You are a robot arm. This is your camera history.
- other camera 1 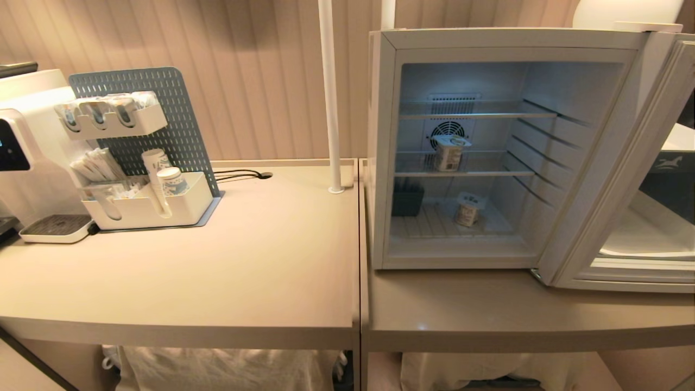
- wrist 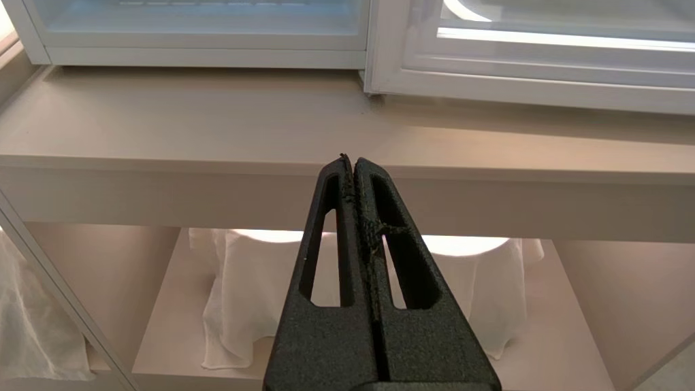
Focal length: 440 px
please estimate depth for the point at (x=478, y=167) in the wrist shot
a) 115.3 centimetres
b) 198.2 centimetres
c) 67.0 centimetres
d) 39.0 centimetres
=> d) 39.0 centimetres
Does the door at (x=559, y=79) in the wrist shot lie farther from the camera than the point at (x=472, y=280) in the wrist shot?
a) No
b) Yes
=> a) No
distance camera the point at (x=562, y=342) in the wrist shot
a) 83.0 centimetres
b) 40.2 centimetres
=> a) 83.0 centimetres
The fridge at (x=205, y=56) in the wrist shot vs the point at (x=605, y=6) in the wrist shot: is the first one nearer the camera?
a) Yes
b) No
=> a) Yes
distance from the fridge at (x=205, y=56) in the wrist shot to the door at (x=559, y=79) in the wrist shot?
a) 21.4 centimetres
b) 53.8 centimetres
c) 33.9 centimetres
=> c) 33.9 centimetres
